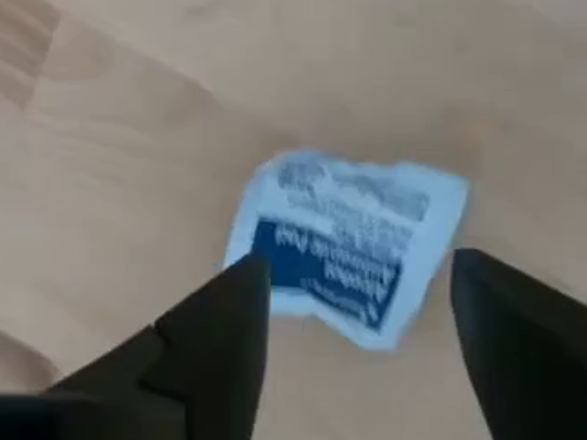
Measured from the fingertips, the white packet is 1.7 cm away.
